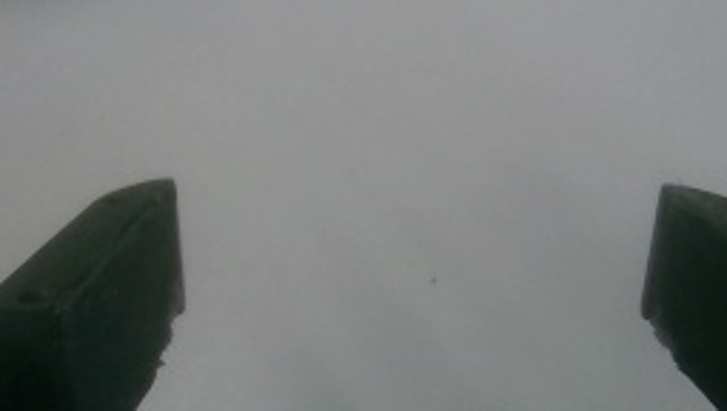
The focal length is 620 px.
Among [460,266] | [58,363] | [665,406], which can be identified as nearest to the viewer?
[58,363]

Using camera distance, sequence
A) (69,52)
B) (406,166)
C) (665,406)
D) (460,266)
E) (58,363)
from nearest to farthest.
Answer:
(58,363)
(665,406)
(460,266)
(406,166)
(69,52)

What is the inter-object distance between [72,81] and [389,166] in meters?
0.141

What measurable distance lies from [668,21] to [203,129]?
217 millimetres

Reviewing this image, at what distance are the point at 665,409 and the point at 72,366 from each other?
17.7cm

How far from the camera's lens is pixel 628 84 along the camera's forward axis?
262 mm

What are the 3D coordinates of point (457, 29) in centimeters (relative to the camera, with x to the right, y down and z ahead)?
(4.3, -8.1, 28.1)

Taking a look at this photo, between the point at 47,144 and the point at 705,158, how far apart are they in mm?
257

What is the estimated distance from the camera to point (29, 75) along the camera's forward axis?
0.261m

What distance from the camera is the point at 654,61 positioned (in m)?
0.271

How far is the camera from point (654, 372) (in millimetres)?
194

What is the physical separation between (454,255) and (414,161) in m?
0.043

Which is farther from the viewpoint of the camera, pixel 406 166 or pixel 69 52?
pixel 69 52

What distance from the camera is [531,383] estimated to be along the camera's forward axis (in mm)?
192

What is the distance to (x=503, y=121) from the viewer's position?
9.87 inches

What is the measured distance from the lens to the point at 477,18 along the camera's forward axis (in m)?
0.286

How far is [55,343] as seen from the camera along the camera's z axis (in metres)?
0.065

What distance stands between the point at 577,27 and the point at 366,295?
0.549ft

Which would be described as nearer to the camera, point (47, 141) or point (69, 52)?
point (47, 141)

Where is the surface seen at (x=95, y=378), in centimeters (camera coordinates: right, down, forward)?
(-3.1, 2.0, 7.1)

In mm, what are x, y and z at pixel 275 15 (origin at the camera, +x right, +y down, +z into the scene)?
(-41, -89, 285)

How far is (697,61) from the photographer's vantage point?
10.64 inches
